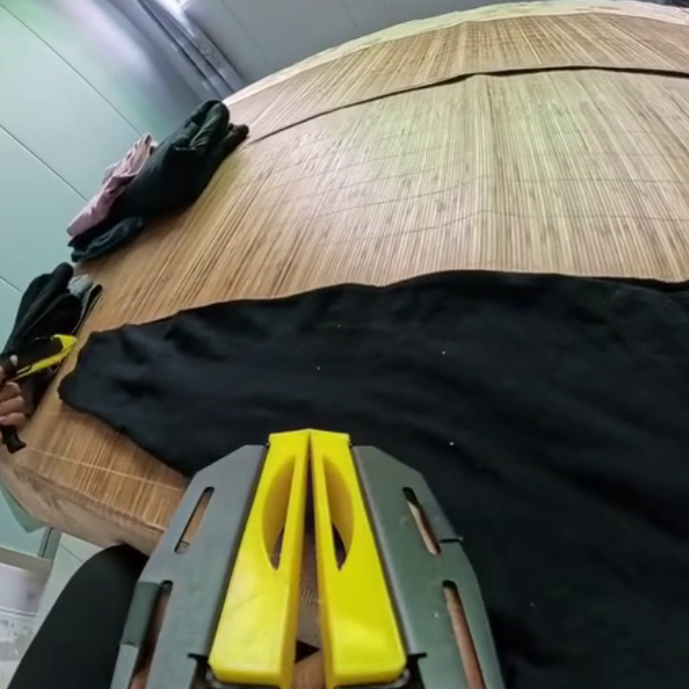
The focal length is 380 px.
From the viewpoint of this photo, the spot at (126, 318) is 25.1 in away.
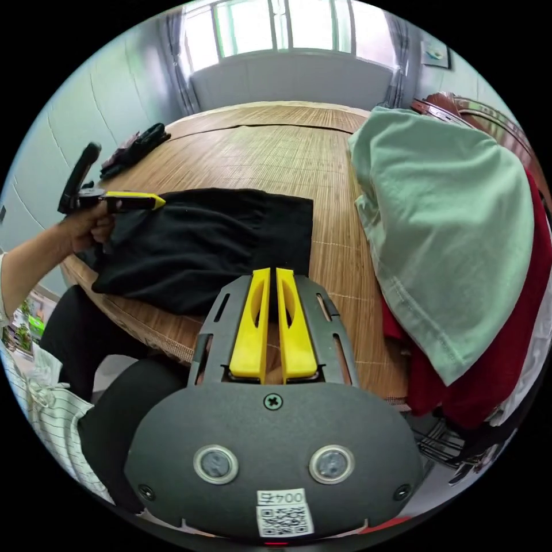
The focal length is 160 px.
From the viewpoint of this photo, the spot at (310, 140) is 16.7 in away.
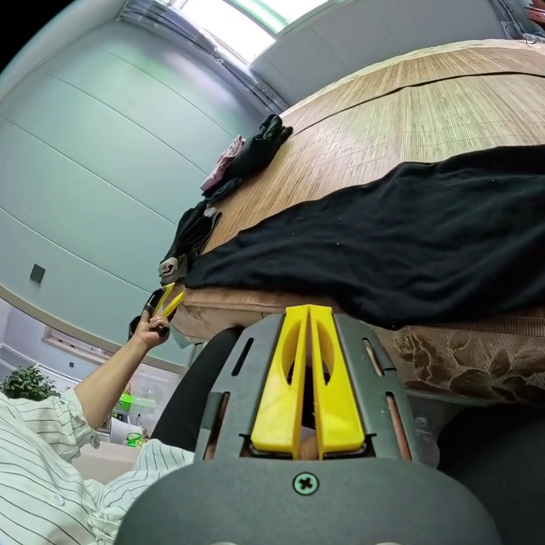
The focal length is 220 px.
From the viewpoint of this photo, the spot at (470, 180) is 8.4 in away.
